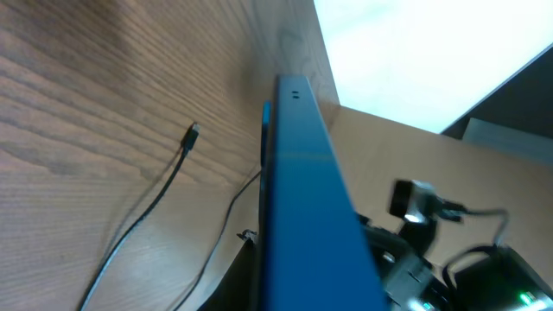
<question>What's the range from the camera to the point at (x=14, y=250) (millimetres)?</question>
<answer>188</answer>
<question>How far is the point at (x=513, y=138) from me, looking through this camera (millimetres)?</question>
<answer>859</answer>
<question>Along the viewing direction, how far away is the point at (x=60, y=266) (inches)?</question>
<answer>8.8</answer>
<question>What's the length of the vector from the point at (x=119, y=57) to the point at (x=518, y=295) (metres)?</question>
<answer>0.373</answer>
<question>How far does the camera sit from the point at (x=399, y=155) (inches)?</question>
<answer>37.1</answer>
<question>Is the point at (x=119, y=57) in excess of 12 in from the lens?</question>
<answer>nope</answer>
